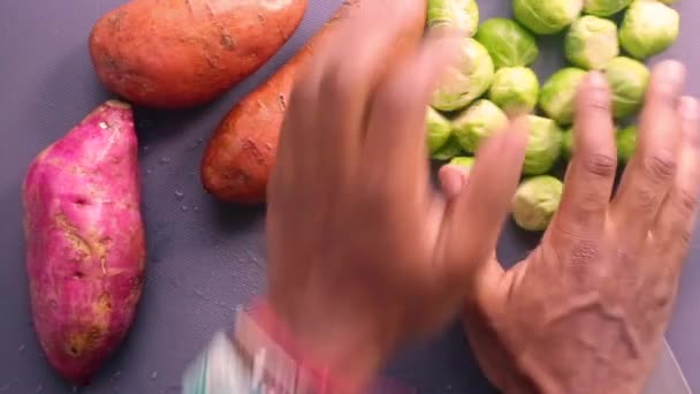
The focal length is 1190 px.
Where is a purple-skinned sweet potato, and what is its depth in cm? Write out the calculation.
Pixel: (85, 240)
Edge pixels: (74, 383), (99, 106)
Apparent size = √((99 - 74)² + (383 - 106)²) = 278 px
Real size ≈ 14.2 cm
Distance from the camera = focal length · real size / apparent size = 1190 · 14.2 / 278 = 60.8 cm
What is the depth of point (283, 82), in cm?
61.8
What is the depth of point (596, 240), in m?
0.56
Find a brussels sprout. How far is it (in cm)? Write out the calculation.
Pixel: (465, 78)
Edge pixels: (442, 110), (485, 48)
Apparent size = √((485 - 442)² + (110 - 48)²) = 75 px
Real size ≈ 3.8 cm
Distance from the camera = focal length · real size / apparent size = 1190 · 3.8 / 75 = 60.3 cm
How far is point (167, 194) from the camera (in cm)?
64.1
